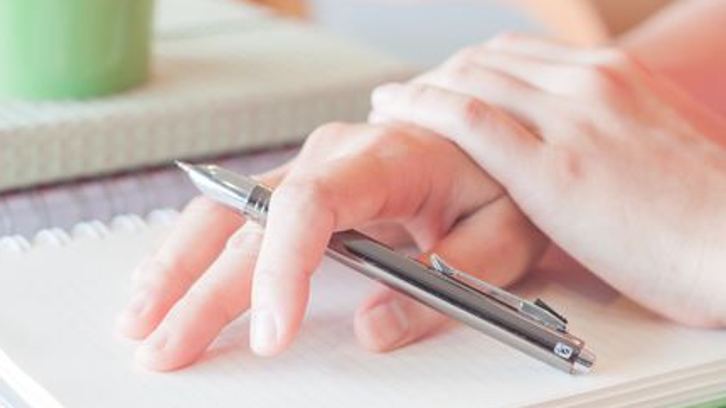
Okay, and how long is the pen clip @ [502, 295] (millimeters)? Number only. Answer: 42
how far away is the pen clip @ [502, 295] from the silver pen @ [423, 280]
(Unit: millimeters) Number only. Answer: 23
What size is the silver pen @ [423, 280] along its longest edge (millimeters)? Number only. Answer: 126
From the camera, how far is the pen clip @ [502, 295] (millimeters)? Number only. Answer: 618
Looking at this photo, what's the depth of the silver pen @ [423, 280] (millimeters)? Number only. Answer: 616
